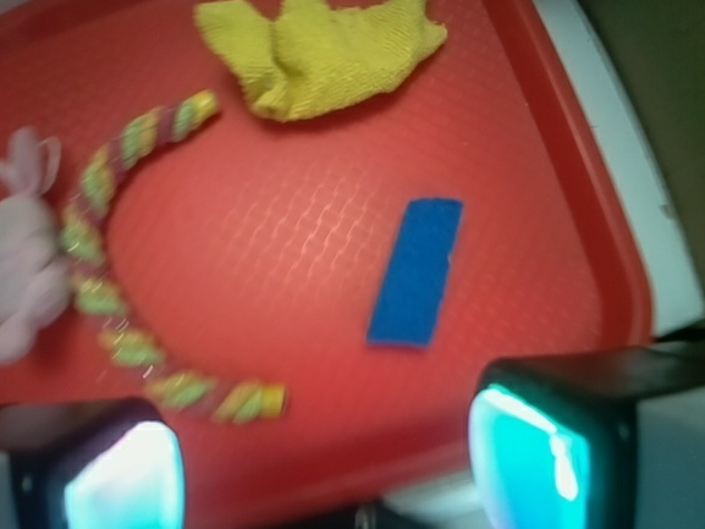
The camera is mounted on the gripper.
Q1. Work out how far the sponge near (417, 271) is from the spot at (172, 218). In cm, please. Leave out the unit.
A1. 12.2

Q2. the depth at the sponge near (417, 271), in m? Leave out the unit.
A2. 0.183

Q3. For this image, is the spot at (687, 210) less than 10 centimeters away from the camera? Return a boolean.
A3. false

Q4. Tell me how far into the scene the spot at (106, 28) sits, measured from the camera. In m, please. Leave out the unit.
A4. 0.211

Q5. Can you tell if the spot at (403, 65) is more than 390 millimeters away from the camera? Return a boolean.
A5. false

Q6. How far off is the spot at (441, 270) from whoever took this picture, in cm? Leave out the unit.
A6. 18.4

